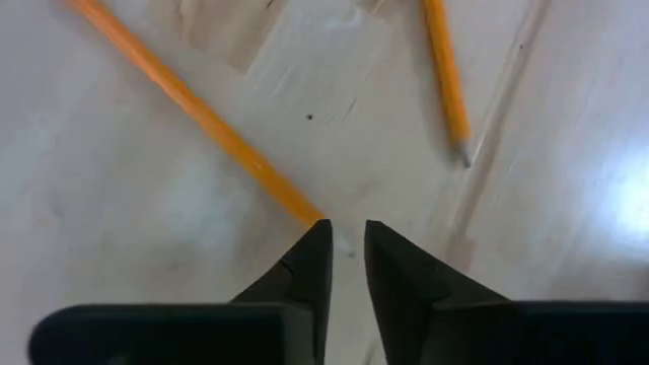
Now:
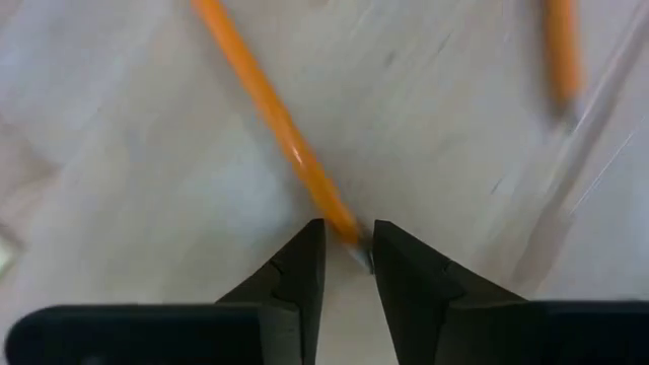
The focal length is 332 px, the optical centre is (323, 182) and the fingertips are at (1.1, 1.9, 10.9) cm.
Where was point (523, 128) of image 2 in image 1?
[428, 171]
